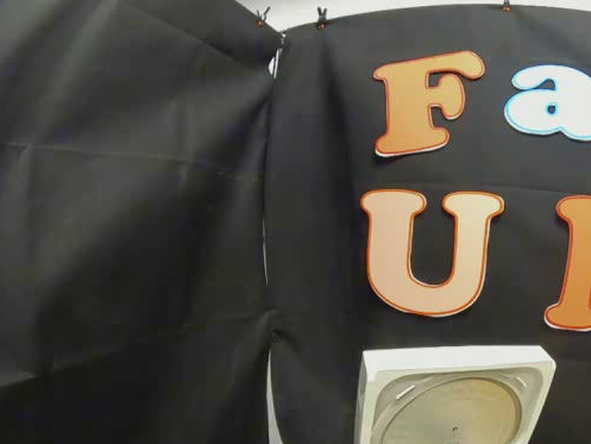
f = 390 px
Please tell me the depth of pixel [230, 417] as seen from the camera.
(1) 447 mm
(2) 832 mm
2
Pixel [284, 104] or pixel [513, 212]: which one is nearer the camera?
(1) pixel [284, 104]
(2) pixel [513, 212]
2
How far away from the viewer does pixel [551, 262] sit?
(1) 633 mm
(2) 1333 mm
1
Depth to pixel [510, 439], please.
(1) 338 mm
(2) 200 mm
1
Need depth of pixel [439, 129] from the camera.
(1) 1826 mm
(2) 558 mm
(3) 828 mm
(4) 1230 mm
3
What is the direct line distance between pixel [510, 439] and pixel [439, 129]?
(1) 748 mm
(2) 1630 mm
1
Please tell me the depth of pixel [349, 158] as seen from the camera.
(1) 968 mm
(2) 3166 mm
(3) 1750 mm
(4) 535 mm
1
